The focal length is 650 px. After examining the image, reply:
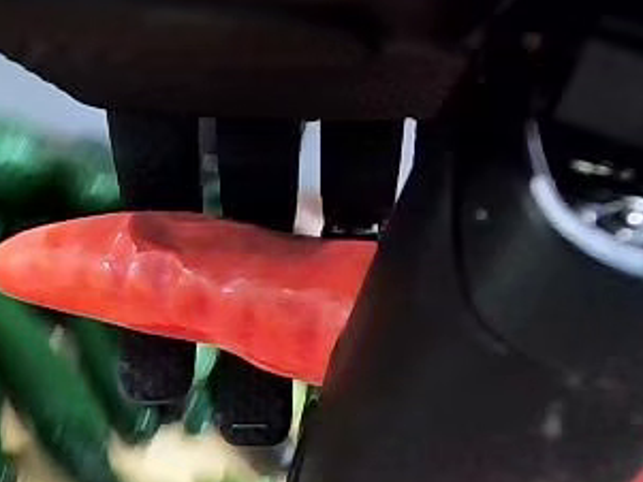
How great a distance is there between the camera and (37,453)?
25.9 centimetres

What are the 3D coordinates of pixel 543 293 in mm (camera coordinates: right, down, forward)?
(19, 4, 54)

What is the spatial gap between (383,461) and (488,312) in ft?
0.079

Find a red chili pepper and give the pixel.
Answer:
(163, 286)

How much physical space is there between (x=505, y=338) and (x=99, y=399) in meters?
0.272

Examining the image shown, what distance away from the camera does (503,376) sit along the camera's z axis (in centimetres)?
5.8

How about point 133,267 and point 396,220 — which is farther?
point 133,267

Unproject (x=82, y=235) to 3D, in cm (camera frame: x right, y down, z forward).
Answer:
(-4.4, -0.1, 12.1)

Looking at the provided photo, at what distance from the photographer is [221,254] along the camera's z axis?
0.377 feet

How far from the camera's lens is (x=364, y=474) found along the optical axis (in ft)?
0.239

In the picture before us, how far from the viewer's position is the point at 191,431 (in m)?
0.302

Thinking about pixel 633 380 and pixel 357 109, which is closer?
pixel 633 380

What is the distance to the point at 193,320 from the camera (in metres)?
0.114

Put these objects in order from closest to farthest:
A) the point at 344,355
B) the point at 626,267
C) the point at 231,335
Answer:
the point at 626,267 → the point at 344,355 → the point at 231,335

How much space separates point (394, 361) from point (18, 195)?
13.00 inches

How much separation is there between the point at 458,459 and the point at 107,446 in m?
0.243

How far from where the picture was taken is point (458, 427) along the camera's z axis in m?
0.063

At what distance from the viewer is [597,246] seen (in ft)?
0.170
